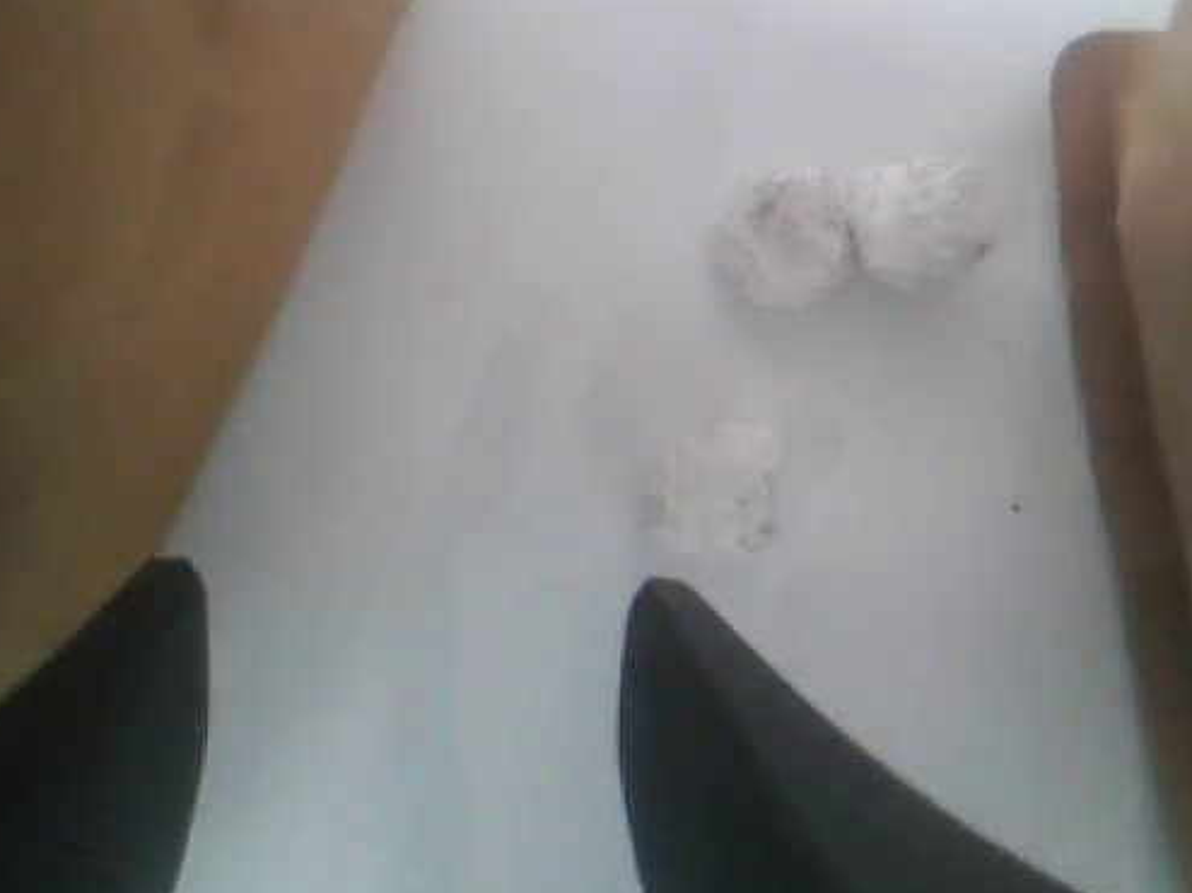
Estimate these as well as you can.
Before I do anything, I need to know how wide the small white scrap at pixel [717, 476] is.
0.6 in
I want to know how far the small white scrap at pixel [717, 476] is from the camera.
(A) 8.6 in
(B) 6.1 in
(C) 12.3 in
B
